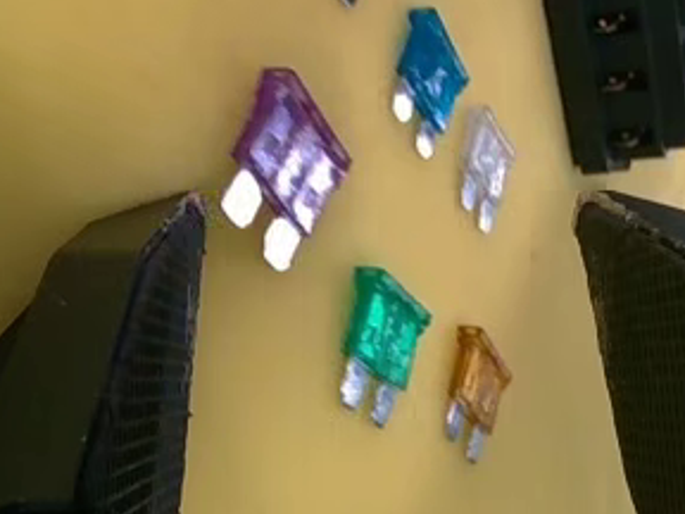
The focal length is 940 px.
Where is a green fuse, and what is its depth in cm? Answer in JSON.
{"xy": [388, 320], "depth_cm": 13.5}
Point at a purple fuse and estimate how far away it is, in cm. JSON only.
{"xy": [293, 163], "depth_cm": 11.7}
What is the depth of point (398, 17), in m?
0.152
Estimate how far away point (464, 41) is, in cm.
17.7
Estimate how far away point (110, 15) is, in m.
0.095
